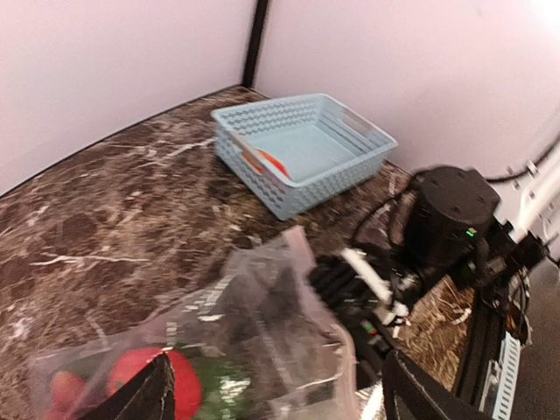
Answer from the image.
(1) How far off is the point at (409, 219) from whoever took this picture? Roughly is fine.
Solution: 21 cm
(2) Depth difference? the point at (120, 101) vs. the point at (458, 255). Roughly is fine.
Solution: 33 cm
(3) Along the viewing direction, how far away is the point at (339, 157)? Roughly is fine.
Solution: 60 cm
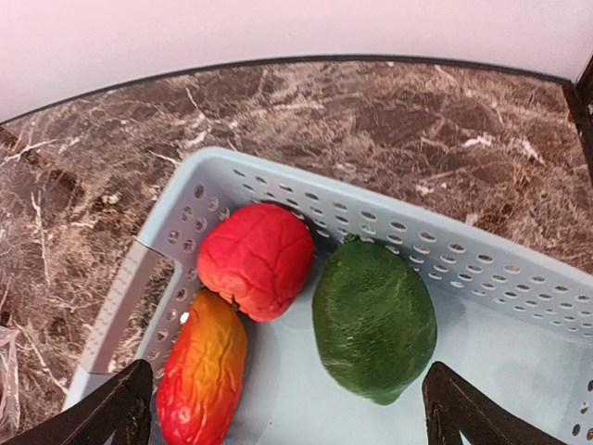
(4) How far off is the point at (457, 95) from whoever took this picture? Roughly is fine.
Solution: 24 cm
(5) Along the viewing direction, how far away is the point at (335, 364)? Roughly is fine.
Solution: 14 cm
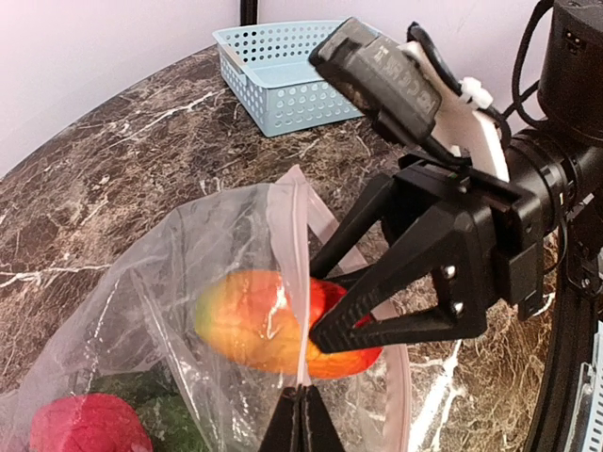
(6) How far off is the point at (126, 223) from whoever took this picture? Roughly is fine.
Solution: 31 cm
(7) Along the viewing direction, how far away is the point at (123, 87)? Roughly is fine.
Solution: 49 cm
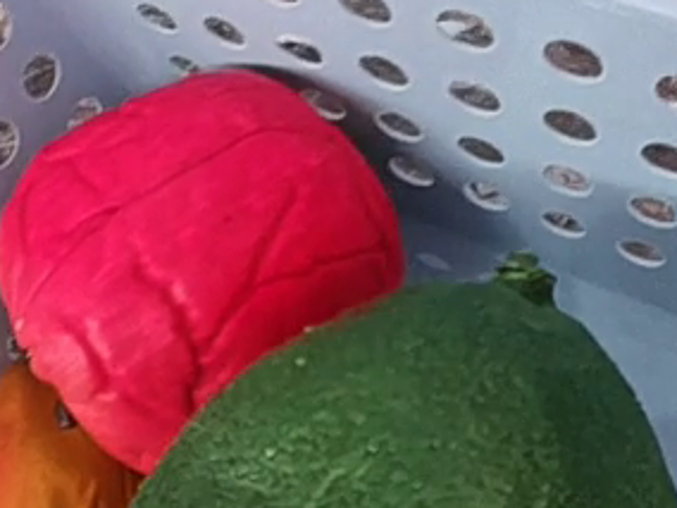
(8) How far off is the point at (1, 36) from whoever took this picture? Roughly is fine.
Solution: 13 cm
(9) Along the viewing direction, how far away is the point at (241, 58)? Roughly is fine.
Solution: 14 cm
